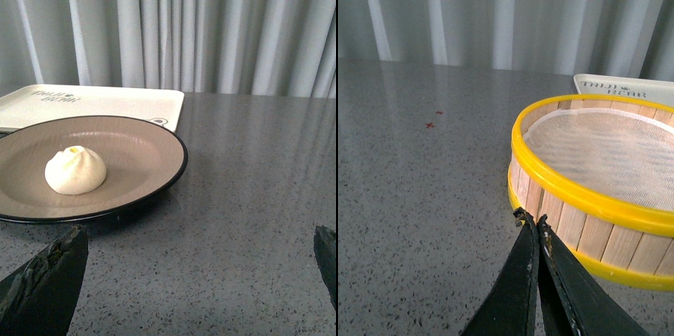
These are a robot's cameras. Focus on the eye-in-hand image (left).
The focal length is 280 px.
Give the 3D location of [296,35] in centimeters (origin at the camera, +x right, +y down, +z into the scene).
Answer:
(30.3, -31.3, 65.1)

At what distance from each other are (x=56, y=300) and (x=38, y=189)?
0.757 ft

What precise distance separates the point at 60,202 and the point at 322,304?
23.3 cm

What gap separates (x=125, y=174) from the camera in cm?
31.2

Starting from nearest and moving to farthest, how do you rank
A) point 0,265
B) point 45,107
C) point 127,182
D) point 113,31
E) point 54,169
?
point 0,265 → point 54,169 → point 127,182 → point 45,107 → point 113,31

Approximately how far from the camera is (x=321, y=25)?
60.3cm

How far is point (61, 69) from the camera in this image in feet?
2.403

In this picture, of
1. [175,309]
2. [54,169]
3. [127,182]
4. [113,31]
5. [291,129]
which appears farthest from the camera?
[113,31]

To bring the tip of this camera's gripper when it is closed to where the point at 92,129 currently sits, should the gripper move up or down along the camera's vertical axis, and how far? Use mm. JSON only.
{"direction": "up", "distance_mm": 75}

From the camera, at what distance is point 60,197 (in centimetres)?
27.4

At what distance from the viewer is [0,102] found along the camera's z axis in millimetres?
593

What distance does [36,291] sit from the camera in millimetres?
68

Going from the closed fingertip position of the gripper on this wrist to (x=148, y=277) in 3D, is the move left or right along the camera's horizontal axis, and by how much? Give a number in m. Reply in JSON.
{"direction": "left", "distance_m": 0.024}

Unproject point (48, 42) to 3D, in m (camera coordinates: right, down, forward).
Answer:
(-0.293, -0.307, 0.688)

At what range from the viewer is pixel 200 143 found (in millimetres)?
441

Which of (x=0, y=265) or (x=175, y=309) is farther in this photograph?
(x=0, y=265)

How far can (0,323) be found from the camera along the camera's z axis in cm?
5.8

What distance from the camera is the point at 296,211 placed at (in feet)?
0.956

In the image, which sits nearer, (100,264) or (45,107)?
(100,264)

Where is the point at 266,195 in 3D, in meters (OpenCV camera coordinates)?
(0.113, 0.032, 0.316)

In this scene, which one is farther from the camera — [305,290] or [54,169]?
[54,169]

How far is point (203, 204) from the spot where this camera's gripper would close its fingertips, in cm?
20.2

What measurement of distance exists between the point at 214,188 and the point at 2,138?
255 mm

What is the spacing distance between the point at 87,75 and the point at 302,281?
26.09 inches

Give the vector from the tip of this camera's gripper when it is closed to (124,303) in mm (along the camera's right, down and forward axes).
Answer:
(-40, 73, 97)

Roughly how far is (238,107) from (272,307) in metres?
0.470

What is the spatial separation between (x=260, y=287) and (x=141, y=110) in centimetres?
43.3
